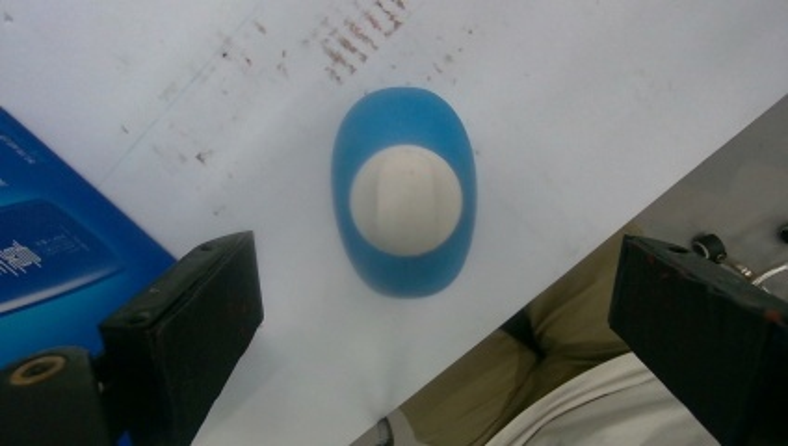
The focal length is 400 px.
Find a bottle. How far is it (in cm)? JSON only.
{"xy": [406, 197], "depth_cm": 10.9}
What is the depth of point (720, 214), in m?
1.060
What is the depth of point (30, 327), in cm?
20.6
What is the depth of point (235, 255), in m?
0.088
